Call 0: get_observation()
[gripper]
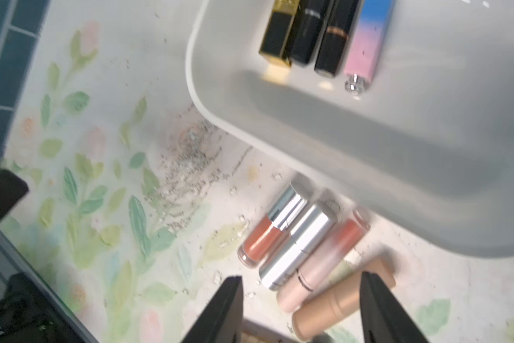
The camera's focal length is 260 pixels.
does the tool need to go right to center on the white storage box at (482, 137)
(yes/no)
yes
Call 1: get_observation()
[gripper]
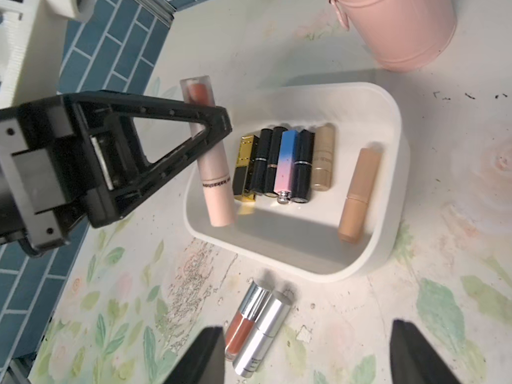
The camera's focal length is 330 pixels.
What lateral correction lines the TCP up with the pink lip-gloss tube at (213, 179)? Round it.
left: 6 cm
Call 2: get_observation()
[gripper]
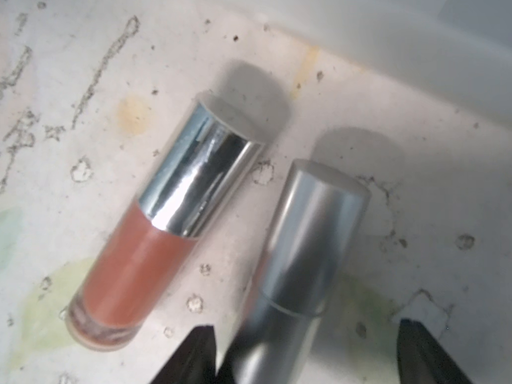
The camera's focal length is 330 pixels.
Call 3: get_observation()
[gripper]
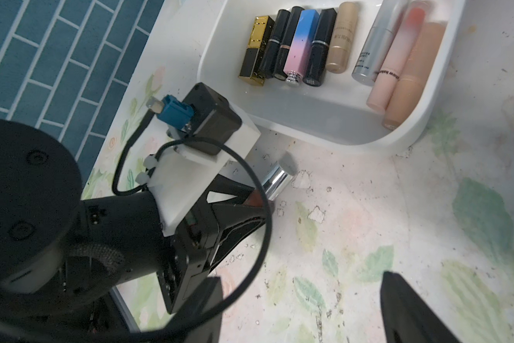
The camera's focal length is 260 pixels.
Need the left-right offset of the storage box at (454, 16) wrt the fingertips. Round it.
right: 10 cm
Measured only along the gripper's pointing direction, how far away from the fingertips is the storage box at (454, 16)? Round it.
roughly 11 cm
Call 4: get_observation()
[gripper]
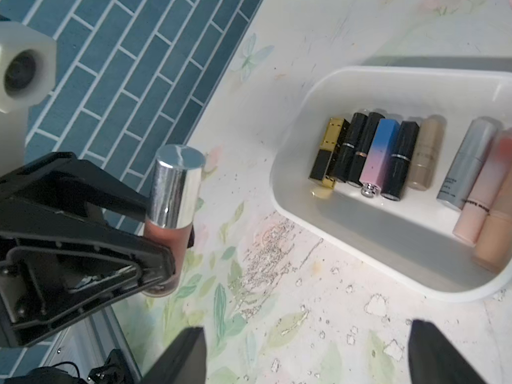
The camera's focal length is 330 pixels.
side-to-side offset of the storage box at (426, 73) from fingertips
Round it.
right: 11 cm
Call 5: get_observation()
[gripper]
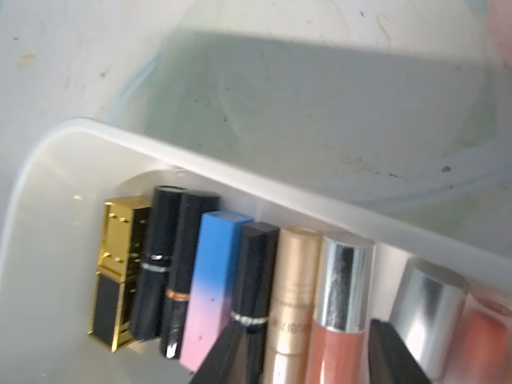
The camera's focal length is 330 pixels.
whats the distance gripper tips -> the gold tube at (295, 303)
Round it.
roughly 5 cm
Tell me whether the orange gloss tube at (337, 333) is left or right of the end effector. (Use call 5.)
right
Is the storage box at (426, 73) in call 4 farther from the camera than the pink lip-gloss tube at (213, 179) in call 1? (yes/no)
yes
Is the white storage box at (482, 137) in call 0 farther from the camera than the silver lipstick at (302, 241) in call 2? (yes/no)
yes
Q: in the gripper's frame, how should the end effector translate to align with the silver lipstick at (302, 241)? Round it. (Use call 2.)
right: 0 cm, up: 3 cm
